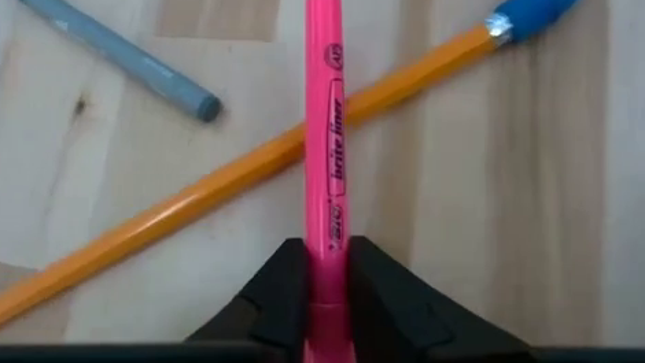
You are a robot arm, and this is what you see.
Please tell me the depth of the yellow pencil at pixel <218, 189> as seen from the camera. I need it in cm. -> 10.8
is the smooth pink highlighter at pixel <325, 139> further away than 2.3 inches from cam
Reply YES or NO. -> YES
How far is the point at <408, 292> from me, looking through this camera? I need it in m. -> 0.077
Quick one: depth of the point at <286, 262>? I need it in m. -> 0.090
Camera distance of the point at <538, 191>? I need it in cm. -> 10.4
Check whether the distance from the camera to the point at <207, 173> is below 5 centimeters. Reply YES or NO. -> NO
